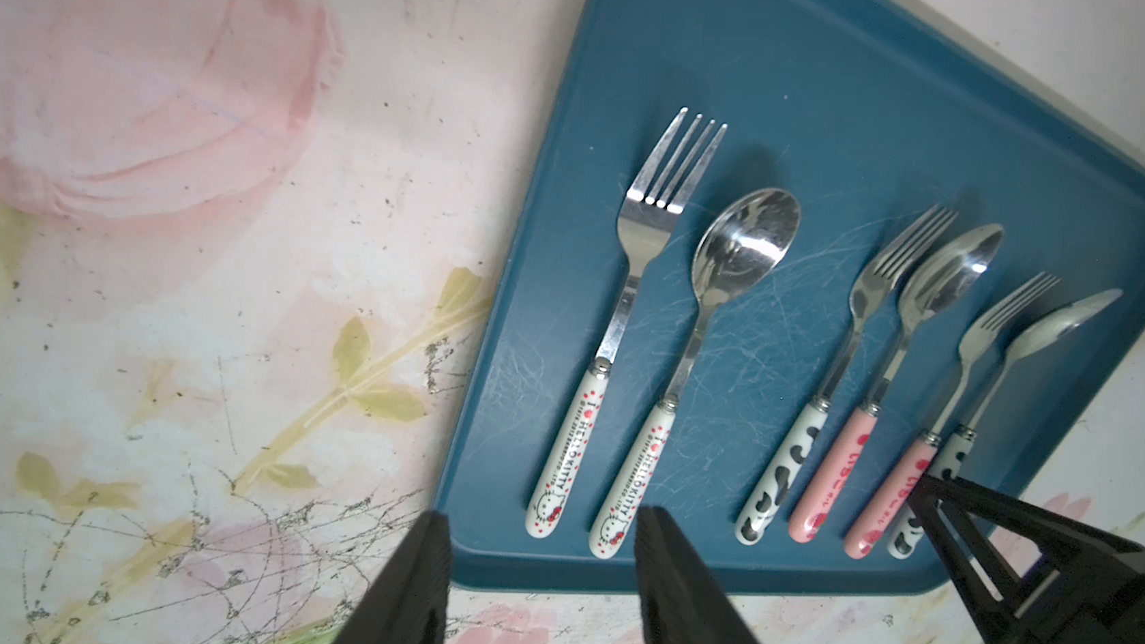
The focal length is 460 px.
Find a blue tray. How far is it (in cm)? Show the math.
Pixel: (871, 119)
Endpoints: (594, 591), (944, 37)
Size in the image = √((944 - 594)² + (591 - 37)²) = 655 px
True size ≈ 27.5 cm
Depth = focal length × true size / size in the image = 460 × 27.5 / 655 = 19.3 cm
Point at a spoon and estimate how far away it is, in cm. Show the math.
Pixel: (953, 267)
Endpoints: (789, 520), (978, 227)
Size in the image = √((978 - 789)² + (520 - 227)²) = 349 px
True size ≈ 16.8 cm
Depth = focal length × true size / size in the image = 460 × 16.8 / 349 = 22.1 cm
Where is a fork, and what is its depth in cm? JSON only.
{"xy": [867, 531], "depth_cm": 27.8}
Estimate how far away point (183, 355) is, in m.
0.159
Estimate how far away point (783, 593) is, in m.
0.281
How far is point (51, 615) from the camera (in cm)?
18.1
